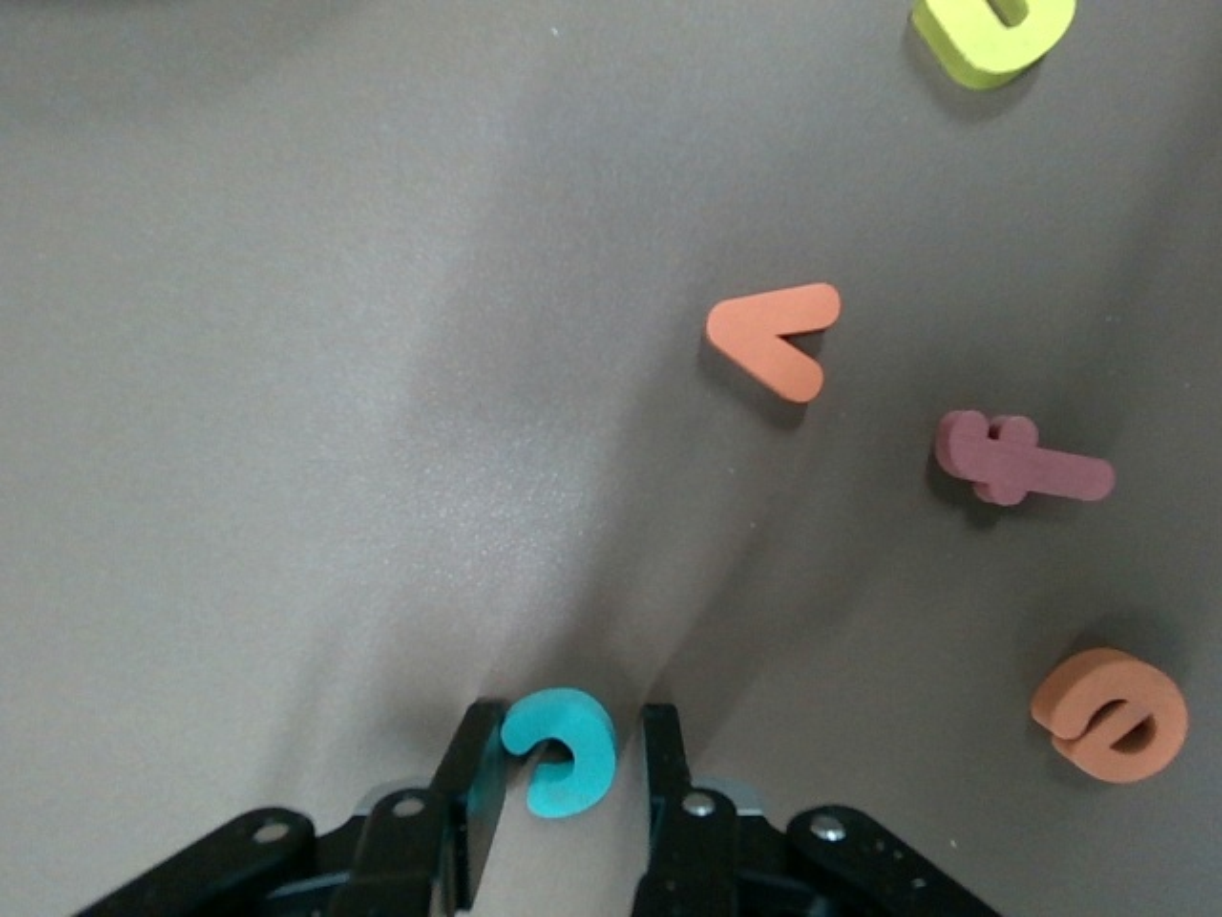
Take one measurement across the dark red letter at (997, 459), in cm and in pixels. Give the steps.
Physical span: about 3.4 cm
Endpoints: (933, 452), (1114, 473)
Apparent span = sqrt((1114 - 933)^2 + (473 - 452)^2) = 182 px
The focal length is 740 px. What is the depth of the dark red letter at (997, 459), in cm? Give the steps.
Depth = focal length * physical span / apparent span = 740 * 3.4 / 182 = 13.8 cm
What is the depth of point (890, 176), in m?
0.146
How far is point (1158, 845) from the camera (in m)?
0.155
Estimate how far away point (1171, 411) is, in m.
0.148
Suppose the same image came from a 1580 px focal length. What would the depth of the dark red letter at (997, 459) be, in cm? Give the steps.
Depth = focal length * physical span / apparent span = 1580 * 3.4 / 182 = 29.5 cm
